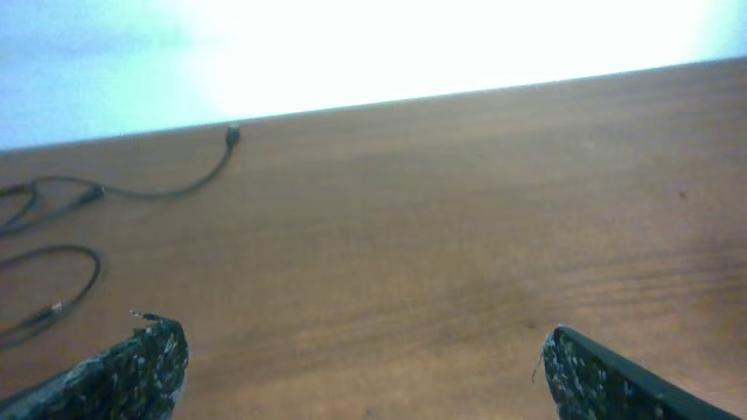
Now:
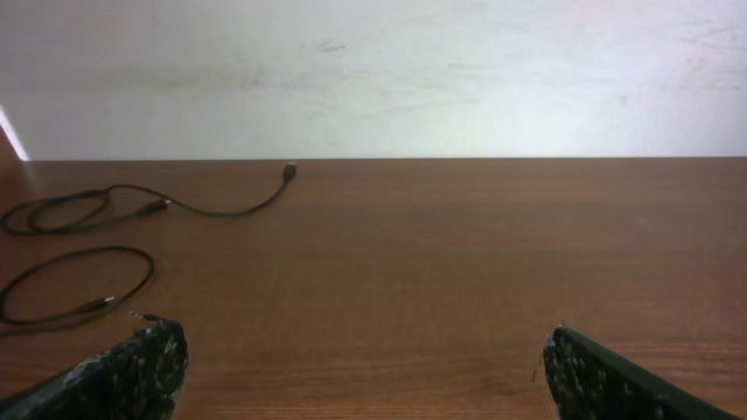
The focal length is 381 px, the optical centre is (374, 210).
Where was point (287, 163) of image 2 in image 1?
[229, 127]
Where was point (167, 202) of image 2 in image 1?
[102, 189]
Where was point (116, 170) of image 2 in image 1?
[37, 159]
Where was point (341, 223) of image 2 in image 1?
[292, 187]
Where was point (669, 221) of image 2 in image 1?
[613, 143]
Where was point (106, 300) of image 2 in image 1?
[53, 308]
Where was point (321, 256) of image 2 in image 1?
[275, 226]
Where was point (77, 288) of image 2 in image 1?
[18, 299]
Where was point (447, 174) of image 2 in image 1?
[397, 118]
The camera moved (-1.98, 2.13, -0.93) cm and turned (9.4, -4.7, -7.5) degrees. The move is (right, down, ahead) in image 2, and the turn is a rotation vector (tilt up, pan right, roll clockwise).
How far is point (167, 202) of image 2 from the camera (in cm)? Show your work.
Same point in image 1: (102, 189)
Lens distortion: small
With the camera's turn undone = (102, 189) rotated by (-9.4, 4.7, 7.5) degrees = (148, 219)
Disparity in x = 148 - 167 = -19 px
Pixels from centre = 148 - 374 = -226 px
Depth = (focal length × move right - pixels from centre × move ahead) / disparity = (381 × (-1.98) - (-226) × (-0.93)) / (-19) = (-754.38 - 210.18) / (-19) = -964.56 / (-19) = 50.8 cm
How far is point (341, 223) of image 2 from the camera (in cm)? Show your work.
Same point in image 1: (292, 187)
Lens distortion: small
With the camera's turn undone = (292, 187) rotated by (-9.4, 4.7, 7.5) degrees = (324, 241)
Disparity in y = 241 - 223 = 18 px
Pixels from centre = 241 - 210 = 31 px
Depth = (focal length × move down - pixels from centre × move ahead) / disparity = (381 × 2.13 - 31 × (-0.93)) / 18 = (811.53 - (-28.83)) / 18 = 840.36 / 18 = 46.7 cm
